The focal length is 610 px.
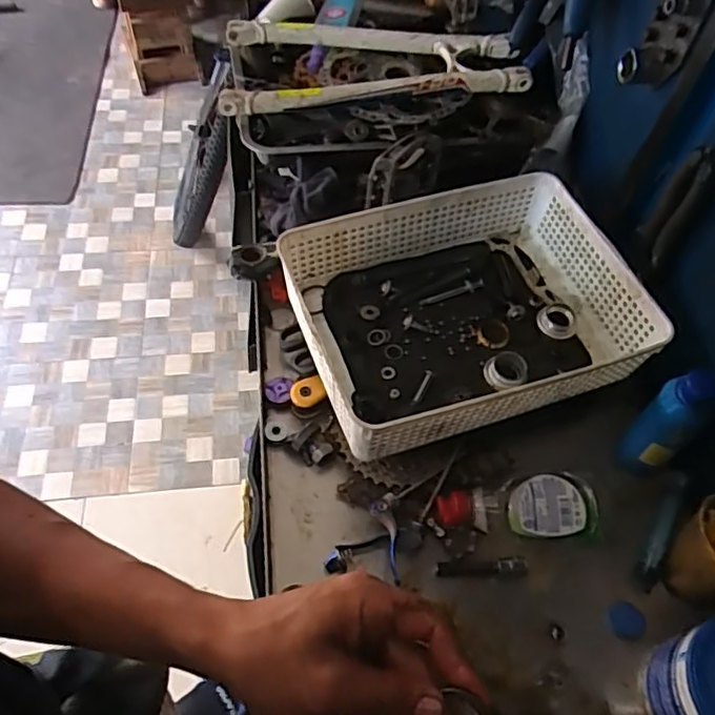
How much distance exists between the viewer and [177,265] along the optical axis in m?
1.814

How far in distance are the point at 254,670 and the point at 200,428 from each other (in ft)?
4.247

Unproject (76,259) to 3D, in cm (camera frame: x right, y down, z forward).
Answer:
(-83.9, -29.3, 181.6)

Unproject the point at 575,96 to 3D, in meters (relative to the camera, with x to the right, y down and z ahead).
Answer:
(0.276, -0.331, 0.771)

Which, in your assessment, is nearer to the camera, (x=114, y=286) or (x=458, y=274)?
(x=458, y=274)

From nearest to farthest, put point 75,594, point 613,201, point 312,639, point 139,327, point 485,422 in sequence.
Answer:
point 312,639 < point 75,594 < point 485,422 < point 613,201 < point 139,327

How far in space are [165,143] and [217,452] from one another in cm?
118.1

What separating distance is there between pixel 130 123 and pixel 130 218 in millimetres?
423

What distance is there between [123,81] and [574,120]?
201.6 cm

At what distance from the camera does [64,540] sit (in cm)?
36.0

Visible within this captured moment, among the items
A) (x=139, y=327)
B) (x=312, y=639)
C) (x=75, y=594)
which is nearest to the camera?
(x=312, y=639)

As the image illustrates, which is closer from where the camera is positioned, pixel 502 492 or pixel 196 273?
pixel 502 492

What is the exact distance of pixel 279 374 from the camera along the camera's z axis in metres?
0.680

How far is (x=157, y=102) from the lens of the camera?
7.205 ft

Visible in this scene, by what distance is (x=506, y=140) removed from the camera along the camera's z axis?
0.760 meters

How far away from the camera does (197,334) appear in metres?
1.699

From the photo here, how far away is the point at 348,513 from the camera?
0.594 m

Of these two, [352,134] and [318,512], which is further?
[352,134]

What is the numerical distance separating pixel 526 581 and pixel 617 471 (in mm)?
165

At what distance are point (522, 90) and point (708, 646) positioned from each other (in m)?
0.630

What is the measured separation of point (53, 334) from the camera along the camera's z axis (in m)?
1.672

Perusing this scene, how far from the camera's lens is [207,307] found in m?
1.756

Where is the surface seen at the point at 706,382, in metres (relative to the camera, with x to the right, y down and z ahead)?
(0.294, 0.021, 0.512)
